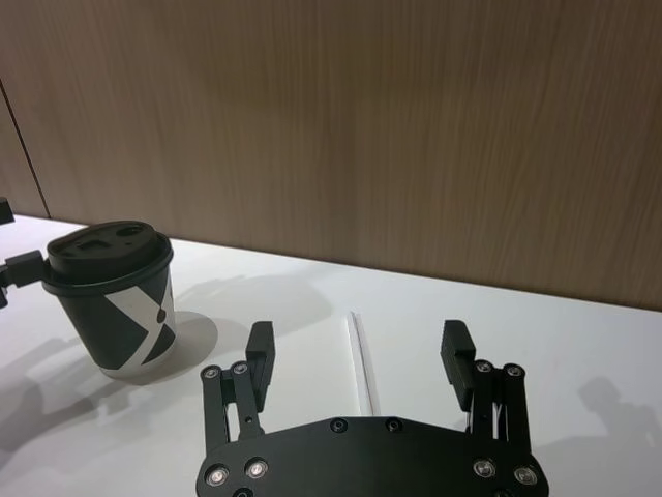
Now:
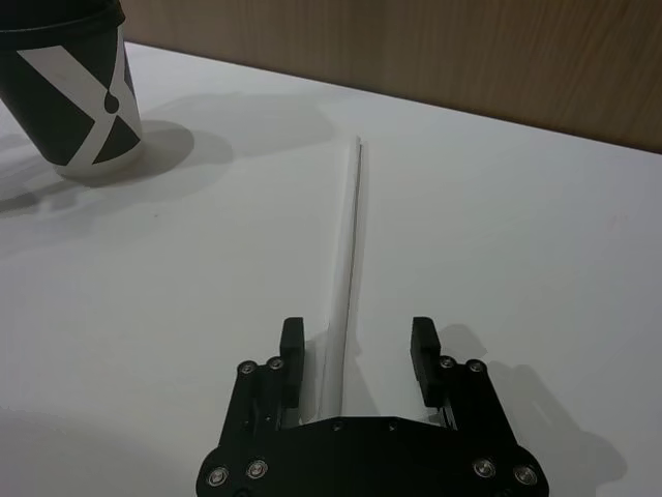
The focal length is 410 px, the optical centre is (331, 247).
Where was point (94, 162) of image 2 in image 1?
[143, 362]
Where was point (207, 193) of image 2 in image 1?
hidden
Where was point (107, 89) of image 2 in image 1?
[160, 306]
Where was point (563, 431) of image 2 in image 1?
out of view
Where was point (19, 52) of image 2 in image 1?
[106, 295]
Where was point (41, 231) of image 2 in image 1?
[106, 435]
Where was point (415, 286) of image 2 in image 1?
hidden
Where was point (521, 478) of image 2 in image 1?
on the gripper
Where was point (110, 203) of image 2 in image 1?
[160, 399]
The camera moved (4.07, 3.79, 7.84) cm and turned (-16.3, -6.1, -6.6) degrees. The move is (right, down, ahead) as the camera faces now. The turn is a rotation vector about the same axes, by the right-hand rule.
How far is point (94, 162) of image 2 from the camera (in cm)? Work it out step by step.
In image 1: (143, 362)
Lens distortion: small
Without the rotation = (143, 362) rotated by (16.3, 6.1, 6.6) degrees = (194, 222)
Shift in x = 194 - 94 = 100 px
Pixels from centre = 194 - 331 = -137 px
Depth = (focal length * move right - pixels from centre * move ahead) / shift = (410 * 4.07 - (-137) * 7.84) / 100 = (1668.7 - (-1074.08)) / 100 = 2742.78 / 100 = 27.4 cm
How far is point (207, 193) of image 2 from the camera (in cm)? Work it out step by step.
In image 1: hidden, so can't triangulate
Depth by eye ≈ 27.3 cm
